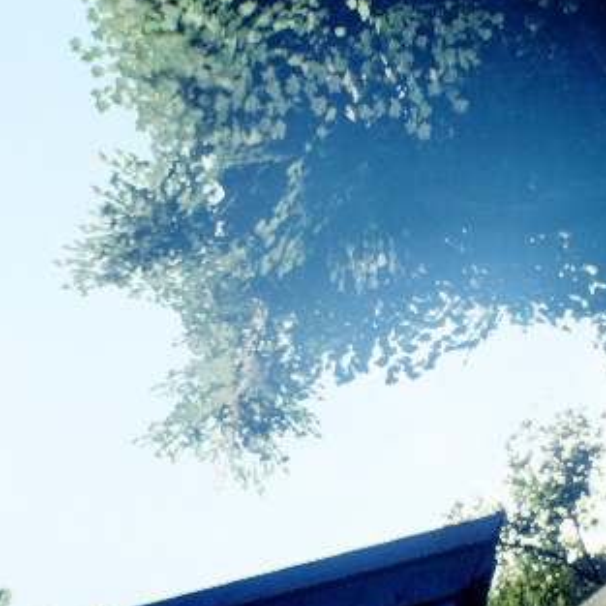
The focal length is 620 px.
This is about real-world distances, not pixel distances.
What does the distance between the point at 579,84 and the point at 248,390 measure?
54.0 ft

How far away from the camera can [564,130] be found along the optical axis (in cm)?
2361

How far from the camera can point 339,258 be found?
1666 centimetres

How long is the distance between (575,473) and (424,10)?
51712 millimetres

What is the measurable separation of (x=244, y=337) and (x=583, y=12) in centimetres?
1465

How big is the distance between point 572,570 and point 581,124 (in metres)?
43.6

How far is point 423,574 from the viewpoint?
6.93ft

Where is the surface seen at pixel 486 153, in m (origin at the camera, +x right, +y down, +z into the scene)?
(7.94, -6.32, 25.90)

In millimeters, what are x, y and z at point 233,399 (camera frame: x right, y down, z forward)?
(-2456, 3702, 23871)

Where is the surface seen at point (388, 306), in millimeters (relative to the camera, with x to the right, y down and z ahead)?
(3151, 166, 21935)

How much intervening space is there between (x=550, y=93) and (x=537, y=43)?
1187 centimetres

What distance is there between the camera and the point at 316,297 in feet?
79.8

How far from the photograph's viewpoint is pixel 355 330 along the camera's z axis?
27.9 m

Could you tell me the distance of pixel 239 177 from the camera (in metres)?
20.4

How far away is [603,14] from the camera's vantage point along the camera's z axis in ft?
49.3

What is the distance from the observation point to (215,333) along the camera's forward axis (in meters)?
21.4

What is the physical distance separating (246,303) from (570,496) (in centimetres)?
3963

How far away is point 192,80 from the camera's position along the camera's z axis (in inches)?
890
